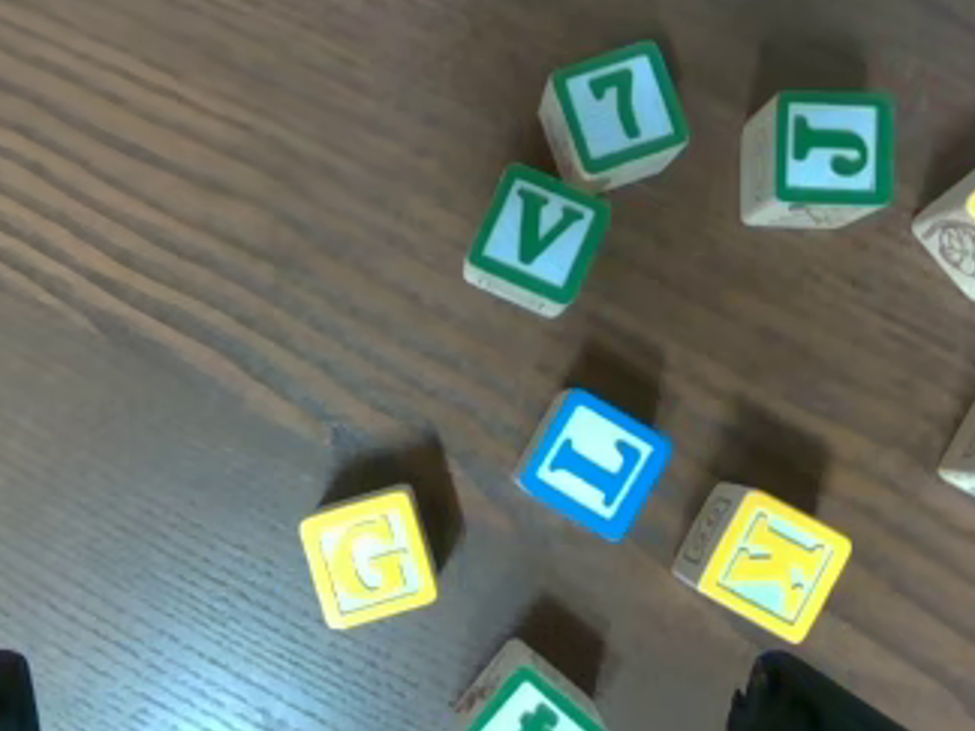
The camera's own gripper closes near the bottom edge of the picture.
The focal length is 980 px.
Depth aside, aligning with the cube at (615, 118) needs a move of 63 millimeters right and 17 millimeters up.
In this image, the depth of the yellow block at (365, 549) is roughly 255 millimeters.
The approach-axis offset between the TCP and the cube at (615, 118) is 189 millimeters.
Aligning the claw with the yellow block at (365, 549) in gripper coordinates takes 2 millimeters left and 83 millimeters down.
